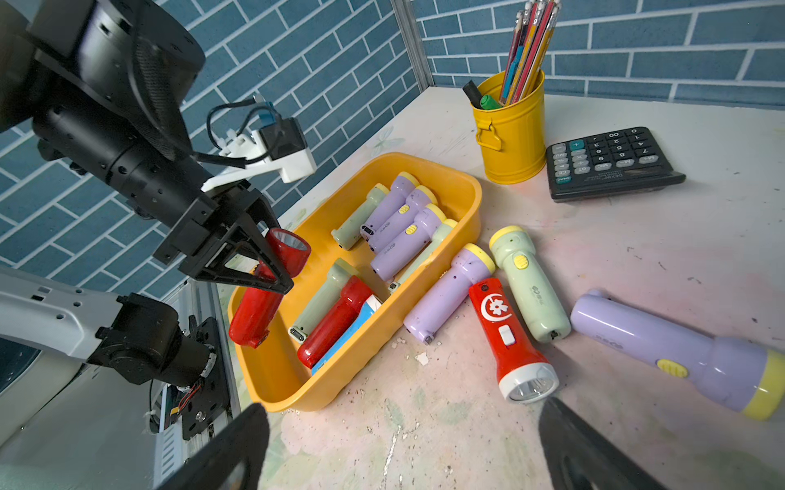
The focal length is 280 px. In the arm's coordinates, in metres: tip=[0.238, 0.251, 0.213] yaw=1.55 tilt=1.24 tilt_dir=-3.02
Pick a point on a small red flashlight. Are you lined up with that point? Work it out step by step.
Small red flashlight: at (527, 378)
Going straight down, the gripper lands at: (489, 482)
Error right in the image ≈ 0.050 m
Error up in the image ≈ 0.058 m
Image right, in the arm's axes = (cos(yaw), sin(yaw)) = (cos(1.55), sin(1.55)) = (0.021, 1.000)
Image up, in the arm's axes = (-sin(yaw), cos(yaw)) = (-1.000, 0.021)
Move = error right × image right + error up × image up = 0.050 × (0.021, 1.000) + 0.058 × (-1.000, 0.021) = (-0.057, 0.051) m
Goal = tip + move = (0.238, 0.251) + (-0.057, 0.051) = (0.181, 0.302) m
Distance to move = √((-0.057)² + 0.051²) = 0.076 m
Lined up (within 0.02 m)? 0.076 ≥ 0.02, so no
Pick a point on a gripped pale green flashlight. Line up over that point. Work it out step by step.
Gripped pale green flashlight: at (543, 313)
Going straight down, the gripper lands at: (489, 482)
Error right in the image ≈ 0.081 m
Error up in the image ≈ 0.113 m
Image right, in the arm's axes = (cos(yaw), sin(yaw)) = (cos(1.55), sin(1.55)) = (0.021, 1.000)
Image up, in the arm's axes = (-sin(yaw), cos(yaw)) = (-1.000, 0.021)
Move = error right × image right + error up × image up = 0.081 × (0.021, 1.000) + 0.113 × (-1.000, 0.021) = (-0.111, 0.083) m
Goal = tip + move = (0.238, 0.251) + (-0.111, 0.083) = (0.127, 0.334) m
Distance to move = √((-0.111)² + 0.083²) = 0.139 m
Already lined up (within 0.02 m)? 0.139 ≥ 0.02, so no
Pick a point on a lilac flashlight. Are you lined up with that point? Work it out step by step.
Lilac flashlight: at (472, 268)
Going straight down, the gripper lands at: (489, 482)
Error right in the image ≈ 0.027 m (measured parallel to the ground, though from here the point appears left of the landing spot)
Error up in the image ≈ 0.179 m
Image right, in the arm's axes = (cos(yaw), sin(yaw)) = (cos(1.55), sin(1.55)) = (0.021, 1.000)
Image up, in the arm's axes = (-sin(yaw), cos(yaw)) = (-1.000, 0.021)
Move = error right × image right + error up × image up = 0.027 × (0.021, 1.000) + 0.179 × (-1.000, 0.021) = (-0.178, 0.031) m
Goal = tip + move = (0.238, 0.251) + (-0.178, 0.031) = (0.060, 0.282) m
Distance to move = √((-0.178)² + 0.031²) = 0.181 m
Lined up (within 0.02 m)? 0.181 ≥ 0.02, so no
